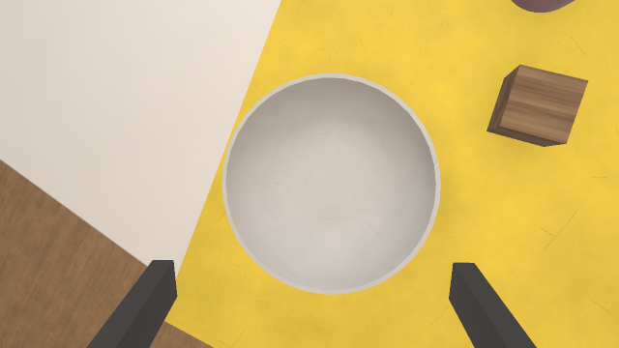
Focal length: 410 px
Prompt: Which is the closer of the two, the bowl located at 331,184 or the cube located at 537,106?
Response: The cube

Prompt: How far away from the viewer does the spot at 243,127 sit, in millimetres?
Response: 292 mm

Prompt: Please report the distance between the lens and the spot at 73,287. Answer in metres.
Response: 1.440 m

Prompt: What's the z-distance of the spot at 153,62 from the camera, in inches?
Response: 14.0 in

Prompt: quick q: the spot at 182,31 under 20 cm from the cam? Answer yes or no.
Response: No

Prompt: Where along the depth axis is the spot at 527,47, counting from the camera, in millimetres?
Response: 292 mm

